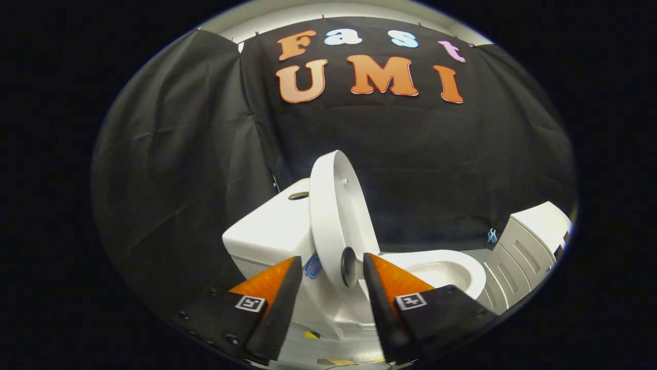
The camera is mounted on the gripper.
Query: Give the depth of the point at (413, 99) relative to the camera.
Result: Its depth is about 30.6 inches.
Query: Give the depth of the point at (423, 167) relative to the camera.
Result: Its depth is about 36.1 inches.
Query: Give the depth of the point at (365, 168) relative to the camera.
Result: Its depth is about 39.8 inches.
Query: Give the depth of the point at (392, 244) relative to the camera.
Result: Its depth is about 46.9 inches.
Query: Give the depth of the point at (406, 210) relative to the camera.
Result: Its depth is about 41.3 inches.
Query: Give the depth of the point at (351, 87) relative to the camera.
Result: Its depth is about 32.8 inches.
